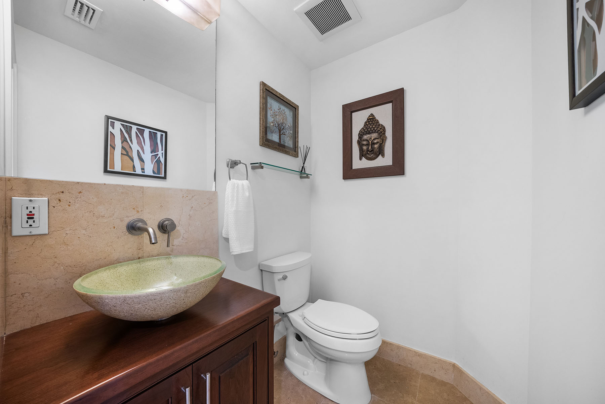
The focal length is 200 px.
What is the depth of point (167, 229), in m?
0.877
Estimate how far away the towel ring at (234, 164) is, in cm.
119.0
